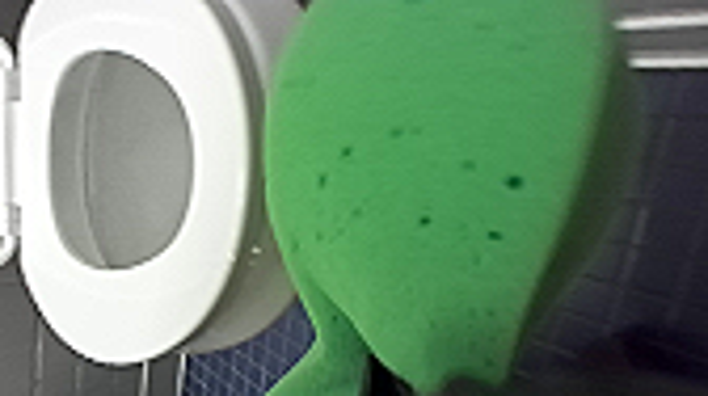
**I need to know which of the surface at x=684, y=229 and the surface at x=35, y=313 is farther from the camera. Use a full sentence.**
For the surface at x=684, y=229 versus the surface at x=35, y=313, the deeper object is the surface at x=35, y=313.

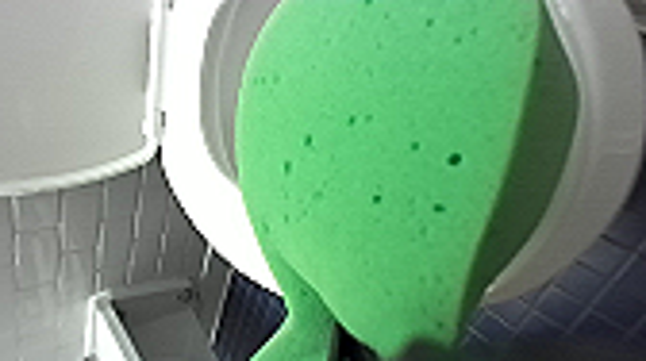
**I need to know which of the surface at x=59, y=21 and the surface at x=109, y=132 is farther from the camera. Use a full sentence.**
For the surface at x=59, y=21 versus the surface at x=109, y=132, the deeper object is the surface at x=109, y=132.

